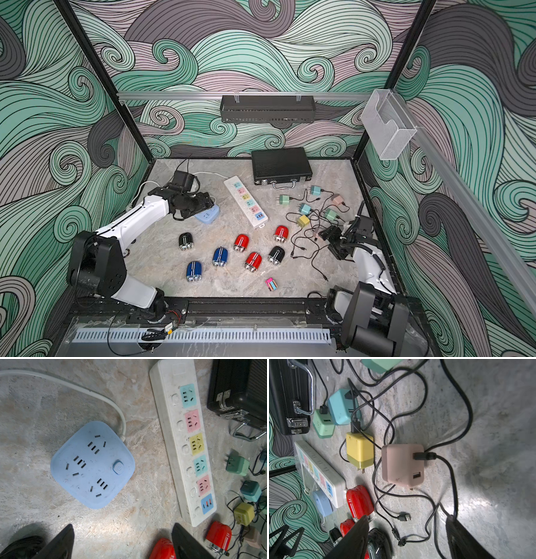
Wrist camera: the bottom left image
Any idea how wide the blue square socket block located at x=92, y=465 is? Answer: 97 millimeters.
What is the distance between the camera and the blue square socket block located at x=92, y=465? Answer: 158 millimeters.
